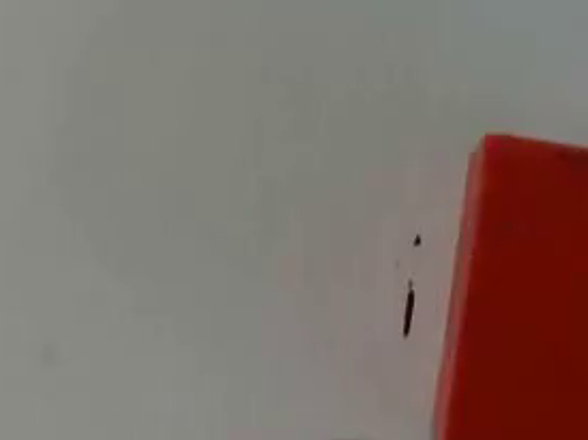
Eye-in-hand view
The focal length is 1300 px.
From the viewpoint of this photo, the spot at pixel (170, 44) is 23.9 cm away.
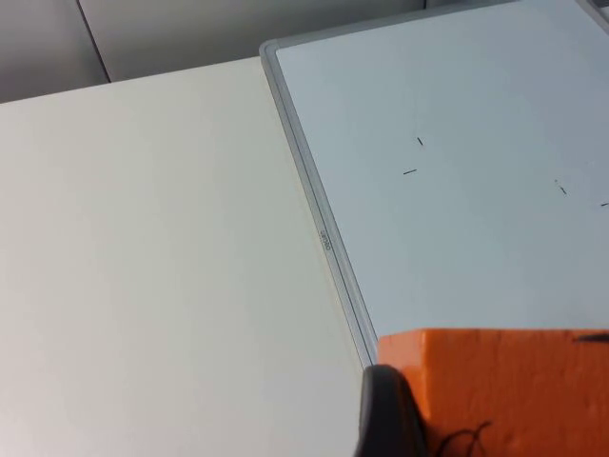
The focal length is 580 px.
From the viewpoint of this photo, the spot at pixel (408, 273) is 48.7 cm away.
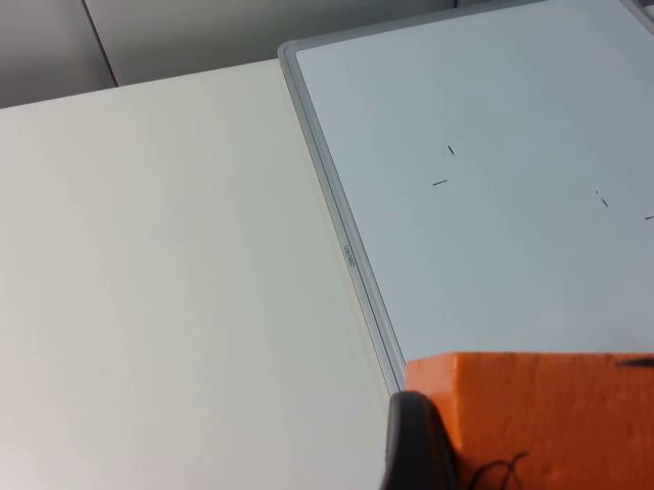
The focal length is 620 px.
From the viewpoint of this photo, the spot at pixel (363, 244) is 51.9 cm away.
